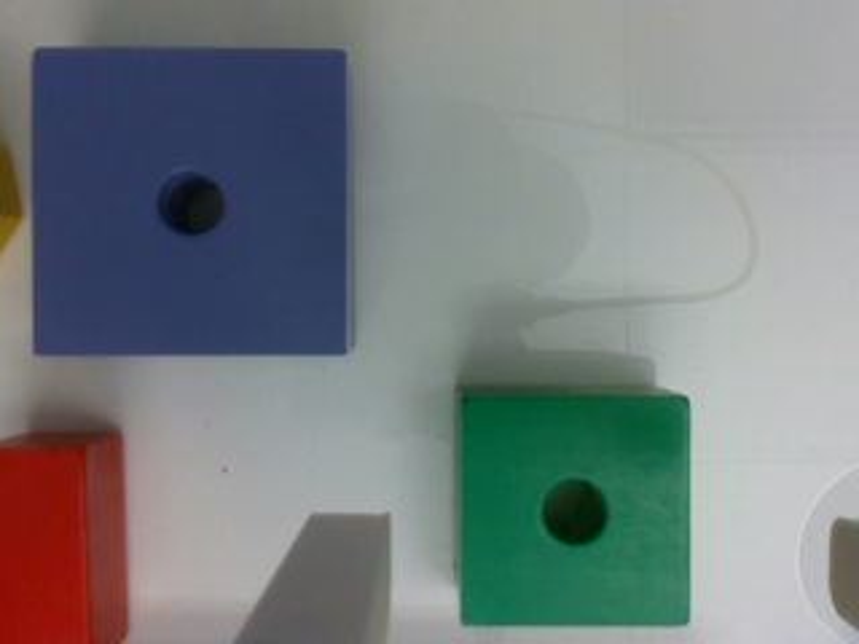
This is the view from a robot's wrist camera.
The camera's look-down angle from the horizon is 88°.
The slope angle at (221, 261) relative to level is 0°.
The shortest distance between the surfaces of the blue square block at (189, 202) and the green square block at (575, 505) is 3.2 centimetres.
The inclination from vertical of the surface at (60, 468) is 87°.
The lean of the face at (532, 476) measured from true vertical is 88°.
